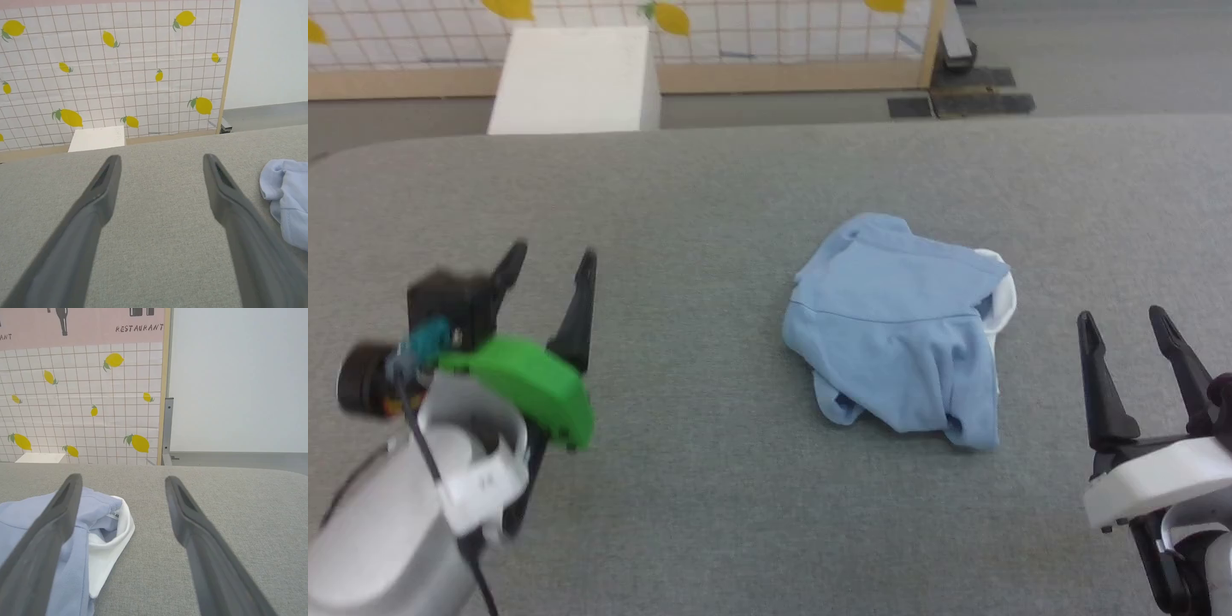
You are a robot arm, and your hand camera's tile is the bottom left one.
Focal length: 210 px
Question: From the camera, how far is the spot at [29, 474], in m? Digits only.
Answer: 0.422

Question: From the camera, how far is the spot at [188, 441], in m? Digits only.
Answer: 1.178

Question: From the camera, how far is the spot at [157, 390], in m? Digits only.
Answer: 0.872

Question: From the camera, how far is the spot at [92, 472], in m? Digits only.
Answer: 0.447

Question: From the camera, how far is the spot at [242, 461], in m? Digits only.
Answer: 1.229

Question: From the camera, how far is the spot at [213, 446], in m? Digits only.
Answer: 1.195

